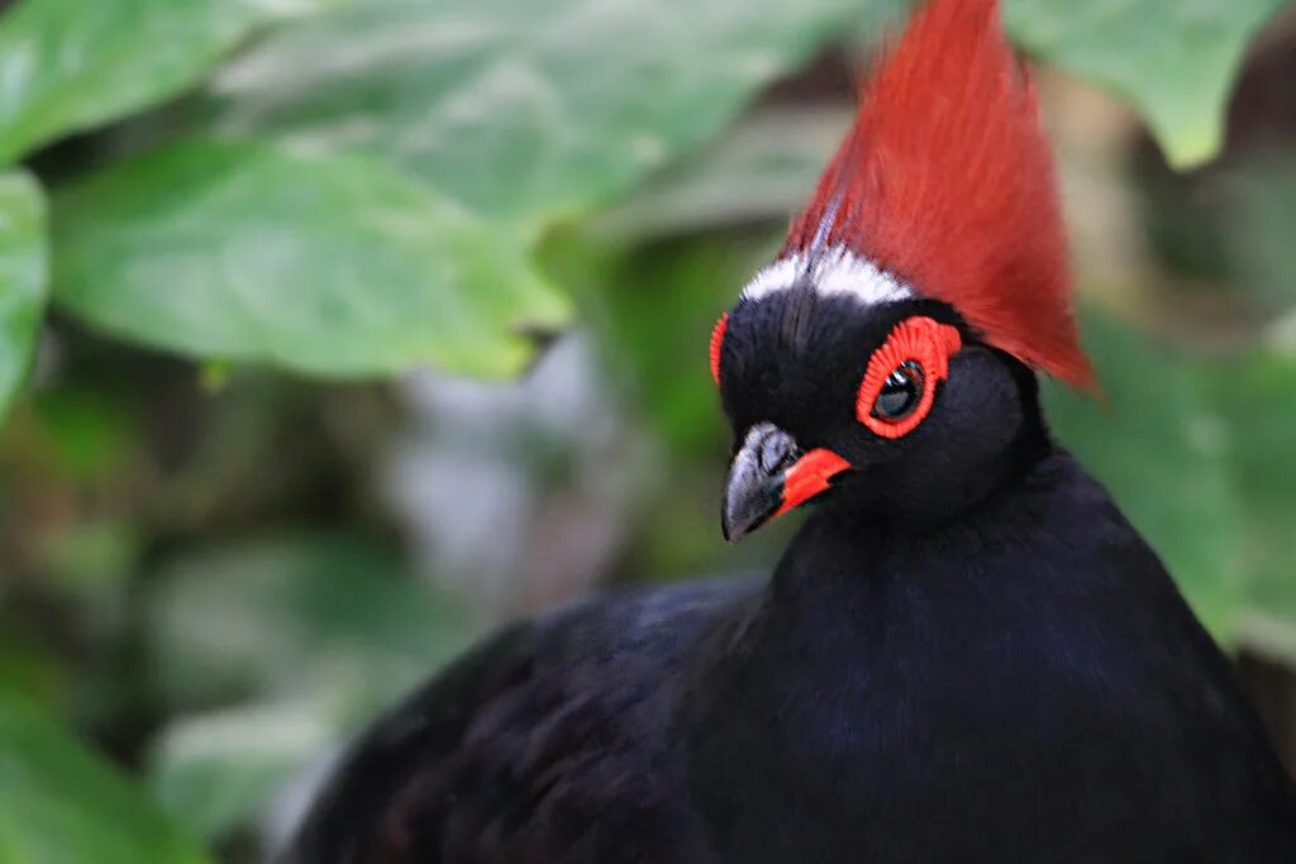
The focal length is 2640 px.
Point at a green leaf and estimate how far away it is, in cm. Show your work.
Pixel: (295, 266)
Endpoints: (55, 227), (563, 305)
Size in pixels = sqrt((563 - 55)^2 + (305 - 227)^2) = 514 px
Physical size: about 10.0 cm
Depth = focal length * physical size / size in pixels = 2640 * 10.0 / 514 = 51.4 cm
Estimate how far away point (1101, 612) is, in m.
0.44
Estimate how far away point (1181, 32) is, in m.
0.52
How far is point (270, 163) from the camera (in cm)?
52.4
